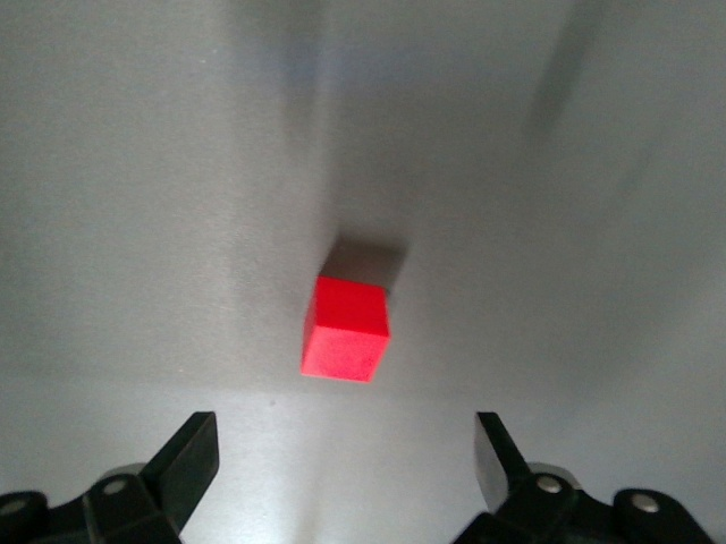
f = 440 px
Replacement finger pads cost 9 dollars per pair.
<question>Looking at this photo, what's the depth of the red cube seen at (346,329)? Measure in m. No need to be exact.</question>
<answer>Approximately 0.20 meters.</answer>
<question>Need depth of the spot at pixel (309,436) from the camera. Measure in m. No need to be exact.</question>
<answer>0.32 meters or so.</answer>
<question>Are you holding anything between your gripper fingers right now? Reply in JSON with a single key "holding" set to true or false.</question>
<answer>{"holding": false}</answer>
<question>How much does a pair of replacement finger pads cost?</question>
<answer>9 dollars</answer>
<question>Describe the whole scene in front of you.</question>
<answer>A single red block sits on a plain, smooth grey surface, with a shadow behind it. My two black gripper fingers reach in from the bottom left and bottom right corners, and light reflects off the surface between them.</answer>
<question>What is the depth value of the spot at pixel (81,516)? Measure in m. No need to be exact.</question>
<answer>About 0.10 meters from the camera.</answer>
<question>Is the spot at pixel (20,425) located more distant from the camera compared to the spot at pixel (371,274)?</question>
<answer>Yes.</answer>
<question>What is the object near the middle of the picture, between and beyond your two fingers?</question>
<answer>It is a red cube.</answer>
